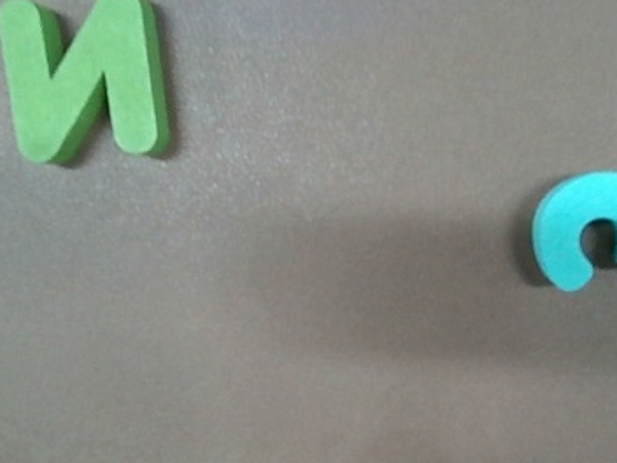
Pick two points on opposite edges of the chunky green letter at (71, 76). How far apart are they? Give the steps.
Real size ≈ 3.0 cm
Endpoints: (9, 84), (159, 67)
Size in the image = √((159 − 9)² + (84 − 67)²) = 151 px
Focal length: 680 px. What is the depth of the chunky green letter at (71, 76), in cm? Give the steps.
Distance = focal length × real size ÷ size in the image = 680 × 3.0 ÷ 151 = 13.5 cm
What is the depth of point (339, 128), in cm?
13.9
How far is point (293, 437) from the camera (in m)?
0.152
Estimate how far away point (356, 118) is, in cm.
13.9
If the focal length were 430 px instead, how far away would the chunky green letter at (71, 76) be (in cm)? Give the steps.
Distance = focal length × real size ÷ size in the image = 430 × 3.0 ÷ 151 = 8.5 cm
